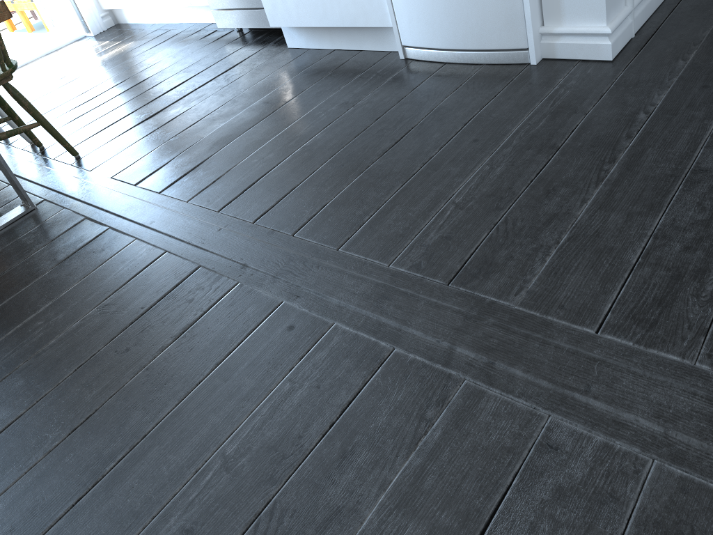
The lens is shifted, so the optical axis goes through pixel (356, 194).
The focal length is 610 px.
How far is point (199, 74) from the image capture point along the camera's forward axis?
3.21m

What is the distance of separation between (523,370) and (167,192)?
4.78ft

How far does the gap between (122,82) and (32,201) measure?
124cm

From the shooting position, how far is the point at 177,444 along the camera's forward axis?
4.04ft

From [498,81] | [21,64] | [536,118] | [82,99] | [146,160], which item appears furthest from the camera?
[21,64]

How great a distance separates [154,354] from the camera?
1.48 m

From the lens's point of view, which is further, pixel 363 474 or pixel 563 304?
pixel 563 304

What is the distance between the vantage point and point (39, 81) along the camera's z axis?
157 inches

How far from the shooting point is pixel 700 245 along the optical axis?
1304mm

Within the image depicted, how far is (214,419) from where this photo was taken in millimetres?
1262

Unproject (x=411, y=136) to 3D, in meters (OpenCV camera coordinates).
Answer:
(0.18, -0.19, 2.04)

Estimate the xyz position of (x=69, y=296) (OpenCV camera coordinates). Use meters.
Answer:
(-0.84, 0.30, 1.78)

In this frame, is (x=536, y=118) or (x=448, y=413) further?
(x=536, y=118)

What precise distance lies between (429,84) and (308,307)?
1.18m

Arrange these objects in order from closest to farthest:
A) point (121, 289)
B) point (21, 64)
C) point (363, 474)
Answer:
point (363, 474) < point (121, 289) < point (21, 64)

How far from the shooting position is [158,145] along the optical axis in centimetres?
255

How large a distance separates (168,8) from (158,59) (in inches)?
31.4

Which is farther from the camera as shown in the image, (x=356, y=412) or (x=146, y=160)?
(x=146, y=160)

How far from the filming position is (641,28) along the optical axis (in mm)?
2260

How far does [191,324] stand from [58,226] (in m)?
0.94

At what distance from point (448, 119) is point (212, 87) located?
1.39 meters

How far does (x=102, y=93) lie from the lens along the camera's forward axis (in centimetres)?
339

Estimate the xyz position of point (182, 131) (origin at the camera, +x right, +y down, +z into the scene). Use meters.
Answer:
(-0.74, -0.27, 2.61)
